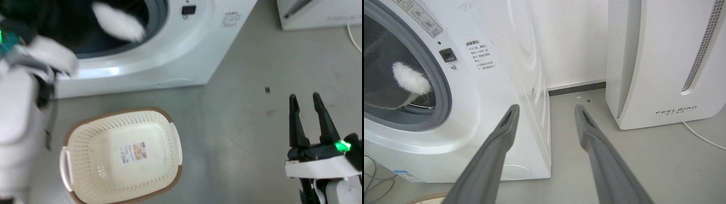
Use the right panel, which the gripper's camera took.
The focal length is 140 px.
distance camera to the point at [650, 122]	55.3 cm
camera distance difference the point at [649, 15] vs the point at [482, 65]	8.2 cm
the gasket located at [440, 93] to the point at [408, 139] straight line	25.6 cm
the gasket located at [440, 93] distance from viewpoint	29.2 cm
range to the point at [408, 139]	40.3 cm
